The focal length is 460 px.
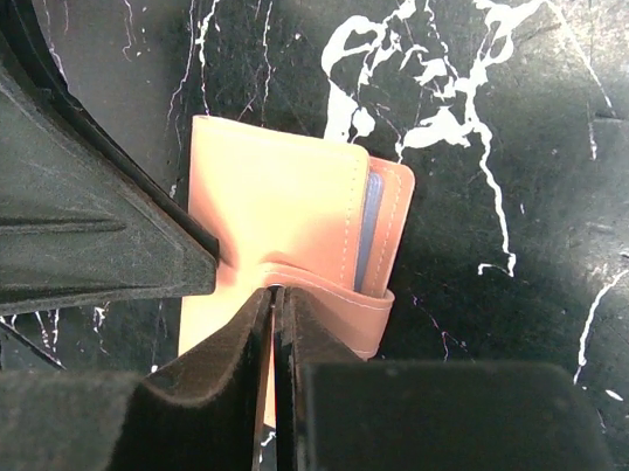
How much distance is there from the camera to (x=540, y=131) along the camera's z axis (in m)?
0.124

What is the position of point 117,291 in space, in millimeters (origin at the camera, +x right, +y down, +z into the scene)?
(-61, 17, 140)

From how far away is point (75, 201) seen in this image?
13.0cm

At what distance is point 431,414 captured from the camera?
0.105ft

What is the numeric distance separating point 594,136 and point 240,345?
102 millimetres

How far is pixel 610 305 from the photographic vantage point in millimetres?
126

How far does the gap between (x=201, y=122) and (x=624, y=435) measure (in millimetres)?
149

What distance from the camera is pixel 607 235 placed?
12.3cm

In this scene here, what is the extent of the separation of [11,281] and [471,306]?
0.139 metres

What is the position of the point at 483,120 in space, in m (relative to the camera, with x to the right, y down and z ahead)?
(0.047, -0.032, 0.130)

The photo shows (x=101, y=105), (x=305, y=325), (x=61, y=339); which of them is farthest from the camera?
(x=61, y=339)

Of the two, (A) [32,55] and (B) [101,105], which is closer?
(A) [32,55]

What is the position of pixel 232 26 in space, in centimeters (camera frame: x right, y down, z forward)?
(-2.9, -7.3, 16.0)

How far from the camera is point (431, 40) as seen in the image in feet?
0.433

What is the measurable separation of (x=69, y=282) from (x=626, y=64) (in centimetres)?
16.1

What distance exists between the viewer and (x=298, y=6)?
0.148 m

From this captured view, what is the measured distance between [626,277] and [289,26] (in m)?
0.124

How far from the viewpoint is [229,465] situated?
6.4cm

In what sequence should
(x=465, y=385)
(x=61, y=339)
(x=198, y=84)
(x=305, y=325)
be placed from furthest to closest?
(x=61, y=339) > (x=198, y=84) > (x=305, y=325) > (x=465, y=385)

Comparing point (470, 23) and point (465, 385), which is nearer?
point (465, 385)

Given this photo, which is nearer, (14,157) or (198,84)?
(14,157)

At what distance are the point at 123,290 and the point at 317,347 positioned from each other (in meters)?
0.076

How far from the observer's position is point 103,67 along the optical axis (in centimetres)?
19.4
